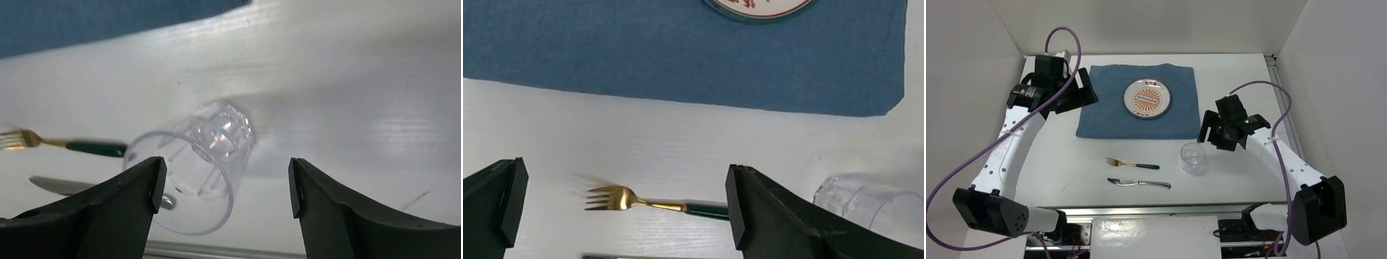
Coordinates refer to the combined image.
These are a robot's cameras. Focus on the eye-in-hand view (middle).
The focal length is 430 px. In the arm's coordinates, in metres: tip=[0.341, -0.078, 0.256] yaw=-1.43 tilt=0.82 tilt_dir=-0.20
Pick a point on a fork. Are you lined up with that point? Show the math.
Fork: at (652, 203)
Going straight down, the gripper lands at: (543, 112)
Gap right in the image ≈ 0.103 m
Gap up in the image ≈ -0.092 m
Image right, in the arm's axes = (cos(yaw), sin(yaw)) = (cos(-1.43), sin(-1.43)) = (0.140, -0.990)
Image up, in the arm's axes = (-sin(yaw), cos(yaw)) = (0.990, 0.140)
Move = gap right × image right + gap up × image up = 0.103 × (0.140, -0.990) + (-0.092) × (0.990, 0.140) = (-0.077, -0.115) m
Goal = tip + move = (0.341, -0.078) + (-0.077, -0.115) = (0.264, -0.193) m
Length of the move = √((-0.077)² + (-0.115)²) = 0.138 m
Lined up (within 0.02 m)? 0.138 ≥ 0.02, so no
